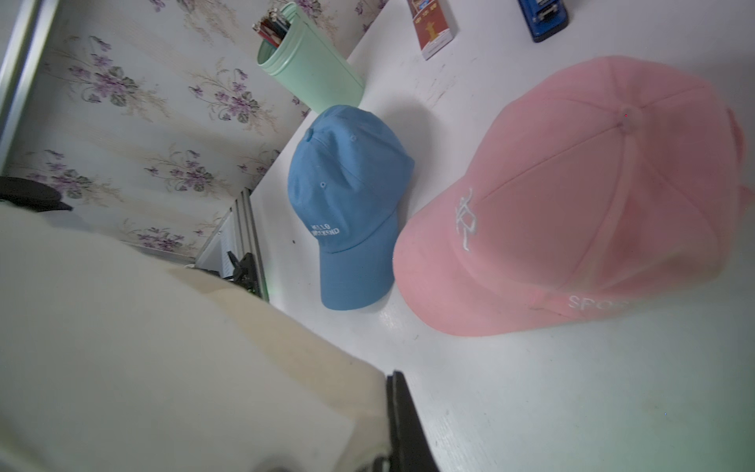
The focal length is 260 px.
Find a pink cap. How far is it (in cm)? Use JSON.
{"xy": [591, 212], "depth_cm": 15.9}
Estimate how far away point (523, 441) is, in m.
0.224
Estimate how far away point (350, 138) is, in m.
0.318
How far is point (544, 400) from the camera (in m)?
0.222
